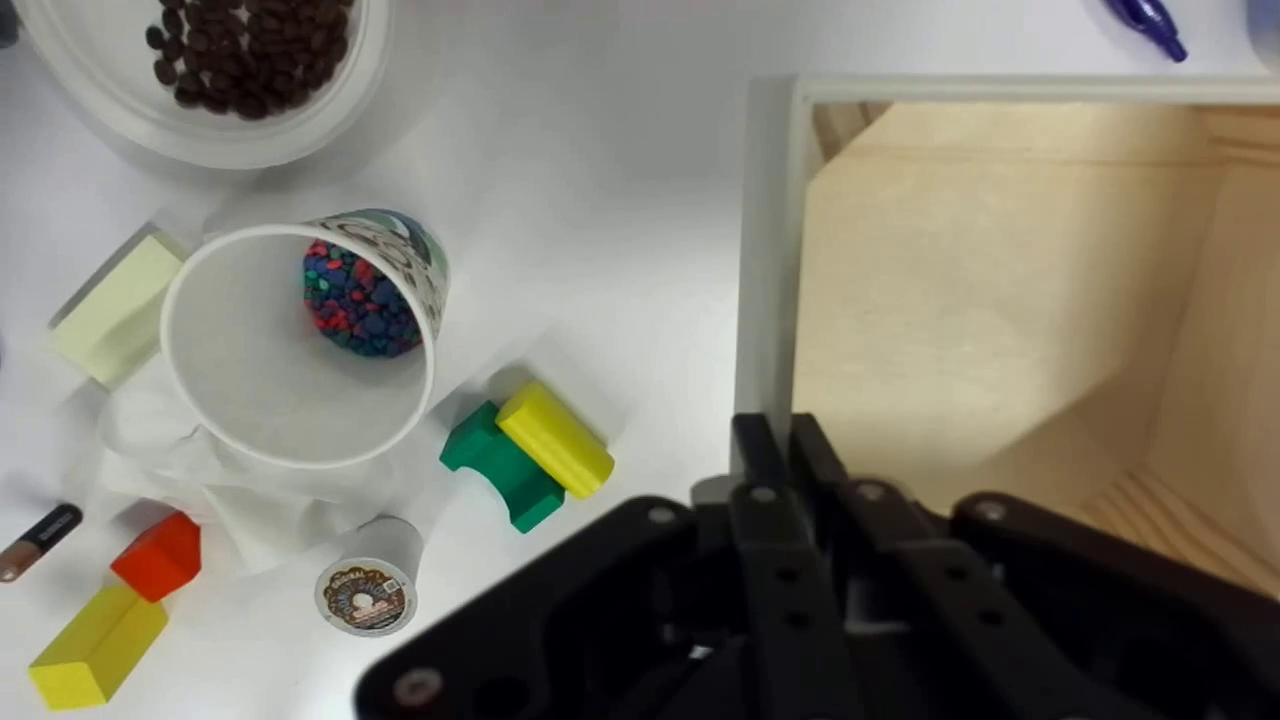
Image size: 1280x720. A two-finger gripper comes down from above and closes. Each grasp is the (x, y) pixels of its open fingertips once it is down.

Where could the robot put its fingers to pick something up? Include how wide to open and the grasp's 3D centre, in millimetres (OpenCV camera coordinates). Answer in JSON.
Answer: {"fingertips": [[314, 540], [445, 580]], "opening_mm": 71, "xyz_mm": [-141, 104, 392]}

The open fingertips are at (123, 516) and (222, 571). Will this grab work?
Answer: Yes

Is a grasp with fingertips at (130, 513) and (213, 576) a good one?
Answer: Yes

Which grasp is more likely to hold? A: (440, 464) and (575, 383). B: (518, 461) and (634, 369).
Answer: A

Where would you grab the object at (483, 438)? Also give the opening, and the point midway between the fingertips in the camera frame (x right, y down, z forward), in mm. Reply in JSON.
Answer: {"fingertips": [[475, 492], [589, 403]], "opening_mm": 79, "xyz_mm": [-60, 43, 382]}

